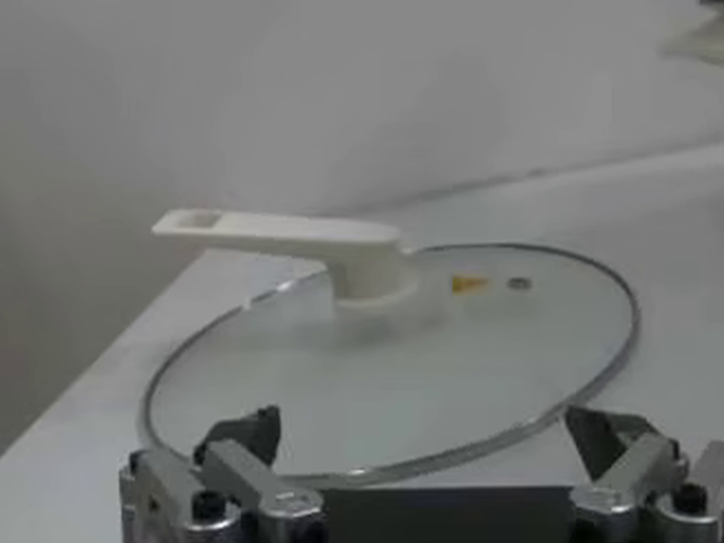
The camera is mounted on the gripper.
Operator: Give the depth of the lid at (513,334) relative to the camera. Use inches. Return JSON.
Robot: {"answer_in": 15.9}
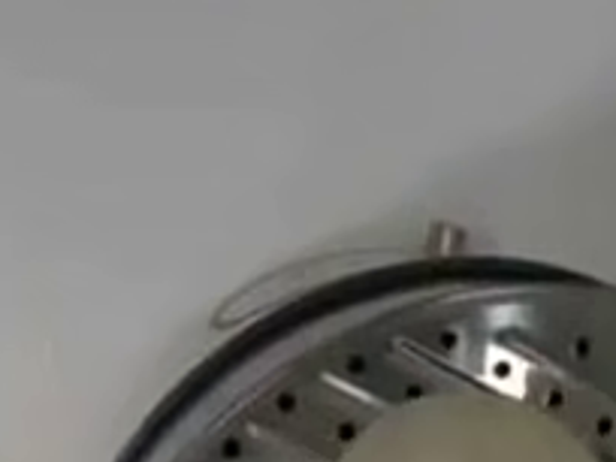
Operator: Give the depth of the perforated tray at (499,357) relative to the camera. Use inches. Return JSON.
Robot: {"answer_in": 14.4}
